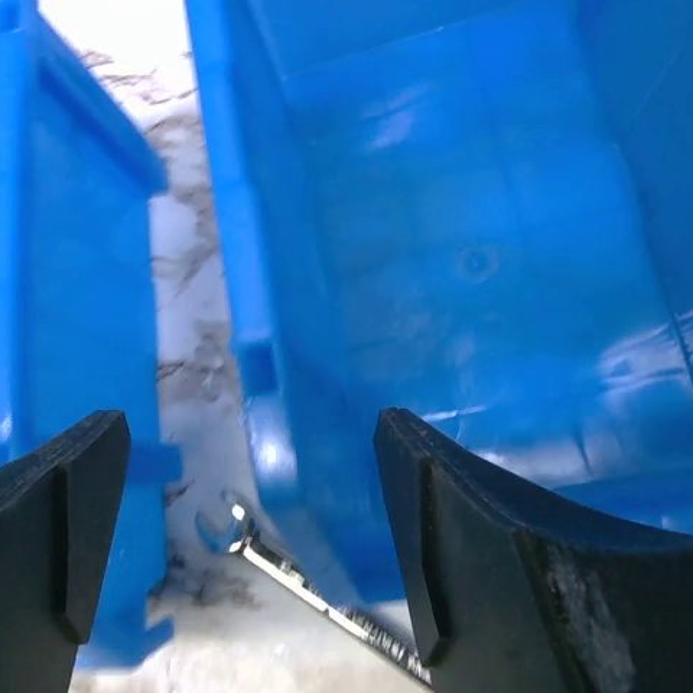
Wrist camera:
**Does the gripper lie to the left of the blue bin at (474,194)?**
yes

**which way does the small silver open-ended wrench at (238,540) move in the image to get to the blue bin at (474,194), up or down?**
up

**In the picture, would the small silver open-ended wrench at (238,540) be moved right or left to get to the blue bin at (474,194)?**
right

